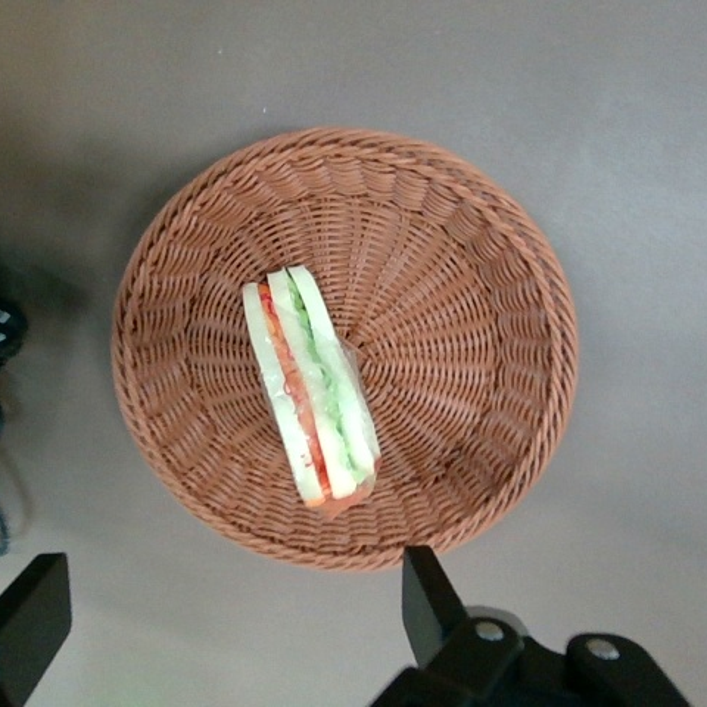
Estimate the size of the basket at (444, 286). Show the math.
Real span ~ 28.7 cm
Edge pixels: (114, 336), (576, 363)
Span in the image = sqrt((576 - 114)**2 + (363 - 336)**2) = 463 px
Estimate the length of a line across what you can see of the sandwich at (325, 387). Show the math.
Real span ~ 5.2 cm
Edge pixels: (271, 404), (357, 377)
Span in the image = sqrt((357 - 271)**2 + (404 - 377)**2) = 90 px
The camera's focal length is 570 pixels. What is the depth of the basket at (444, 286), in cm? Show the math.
Depth = focal length * real span / span in the image = 570 * 28.7 / 463 = 35.3 cm
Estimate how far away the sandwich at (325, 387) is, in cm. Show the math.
Depth = focal length * real span / span in the image = 570 * 5.2 / 90 = 32.9 cm
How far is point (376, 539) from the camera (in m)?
0.409
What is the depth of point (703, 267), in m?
0.370
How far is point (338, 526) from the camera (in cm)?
42.0
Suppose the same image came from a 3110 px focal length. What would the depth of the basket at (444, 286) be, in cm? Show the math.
Depth = focal length * real span / span in the image = 3110 * 28.7 / 463 = 192.8 cm
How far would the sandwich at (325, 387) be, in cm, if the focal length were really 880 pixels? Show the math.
Depth = focal length * real span / span in the image = 880 * 5.2 / 90 = 50.8 cm
